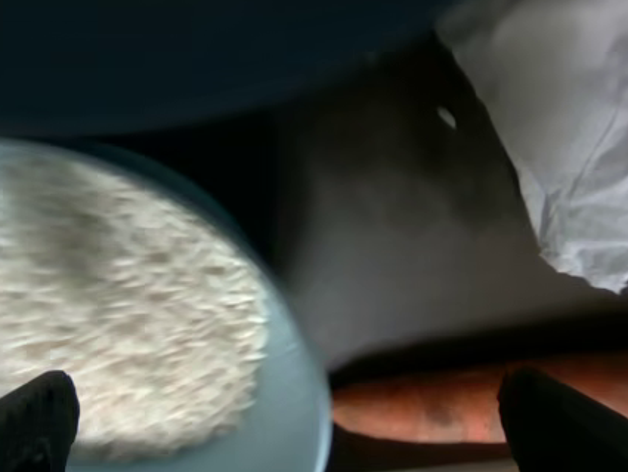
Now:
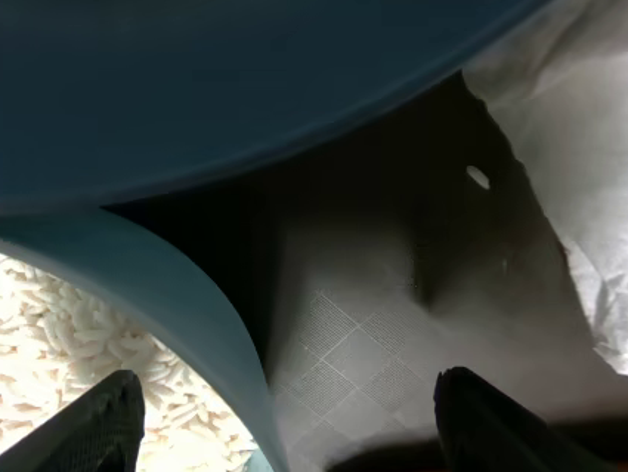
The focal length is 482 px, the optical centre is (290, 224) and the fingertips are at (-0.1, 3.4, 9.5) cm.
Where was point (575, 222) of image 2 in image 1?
[524, 147]
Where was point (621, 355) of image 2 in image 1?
[560, 256]
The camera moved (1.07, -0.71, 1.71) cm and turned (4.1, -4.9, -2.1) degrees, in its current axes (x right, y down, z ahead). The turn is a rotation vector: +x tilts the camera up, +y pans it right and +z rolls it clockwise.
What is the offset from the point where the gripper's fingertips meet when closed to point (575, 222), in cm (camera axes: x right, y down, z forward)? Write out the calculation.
Same point in image 1: (524, 147)
Lens distortion: small
Without the rotation = (524, 147) rotated by (-4.1, 4.9, 2.1) degrees = (577, 189)
Disparity in y = 189 - 222 = -33 px
Pixels from centre = 189 - 224 = -35 px
Depth = (focal length · move down - pixels from centre · move ahead) / disparity = (482 · (-0.71) - (-35) · 1.71) / (-33) = (-342.22 - (-59.85)) / (-33) = -282.37 / (-33) = 8.6 cm
Right of the camera = (x - centre x) · depth / focal length = (575 - 290) · 8.6 / 482 = 5.1 cm
Down from the camera = (y - centre y) · depth / focal length = (222 - 224) · 8.6 / 482 = 0.0 cm
From the fingertips = (right, down, depth) - fingertips = (5.1, 0.0, 8.6) - (-0.1, 3.4, 9.5) = (5.2, -3.4, -0.9) cm
If I closed now, would that point be between the fingertips? no
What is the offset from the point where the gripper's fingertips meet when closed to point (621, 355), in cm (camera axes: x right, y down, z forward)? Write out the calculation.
Same point in image 1: (560, 256)
Lens distortion: small
Without the rotation = (560, 256) rotated by (-4.1, 4.9, 2.1) degrees = (618, 305)
Disparity in y = 305 - 355 = -50 px
Pixels from centre = 305 - 224 = 81 px
Depth = (focal length · move down - pixels from centre · move ahead) / disparity = (482 · (-0.71) - 81 · 1.71) / (-50) = (-342.22 - 138.51) / (-50) = -480.73 / (-50) = 9.6 cm
Right of the camera = (x - centre x) · depth / focal length = (621 - 290) · 9.6 / 482 = 6.6 cm
Down from the camera = (y - centre y) · depth / focal length = (355 - 224) · 9.6 / 482 = 2.6 cm
From the fingertips = (right, down, depth) - fingertips = (6.6, 2.6, 9.6) - (-0.1, 3.4, 9.5) = (6.7, -0.8, 0.1) cm
If I closed now, would that point be between the fingertips? no
